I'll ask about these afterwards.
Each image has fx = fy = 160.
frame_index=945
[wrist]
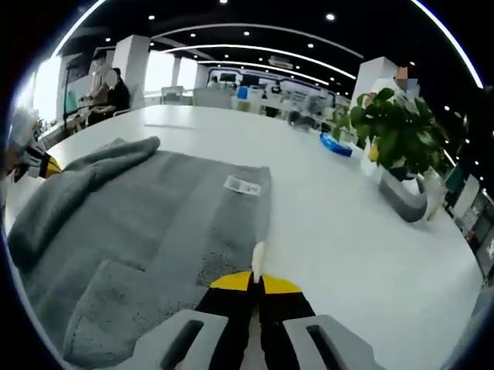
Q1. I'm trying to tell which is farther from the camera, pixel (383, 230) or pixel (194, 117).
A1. Pixel (194, 117).

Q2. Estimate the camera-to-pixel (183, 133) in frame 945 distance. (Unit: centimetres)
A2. 38.8 centimetres.

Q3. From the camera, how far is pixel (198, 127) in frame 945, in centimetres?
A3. 45.8 centimetres.

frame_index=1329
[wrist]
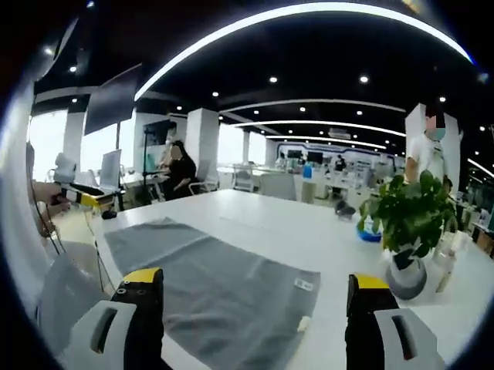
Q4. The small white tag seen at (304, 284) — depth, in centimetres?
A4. 34.6 centimetres.

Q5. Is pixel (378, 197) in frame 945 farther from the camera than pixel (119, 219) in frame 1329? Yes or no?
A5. No.

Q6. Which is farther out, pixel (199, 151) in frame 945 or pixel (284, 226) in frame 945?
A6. Pixel (199, 151) in frame 945.

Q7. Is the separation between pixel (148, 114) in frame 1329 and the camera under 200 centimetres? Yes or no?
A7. No.

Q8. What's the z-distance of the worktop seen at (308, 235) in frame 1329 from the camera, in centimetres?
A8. 63.6 centimetres.

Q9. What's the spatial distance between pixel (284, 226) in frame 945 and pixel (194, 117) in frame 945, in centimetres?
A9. 61.7 centimetres.

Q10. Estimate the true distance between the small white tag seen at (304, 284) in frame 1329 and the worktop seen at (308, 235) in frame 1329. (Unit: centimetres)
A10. 31.3 centimetres.

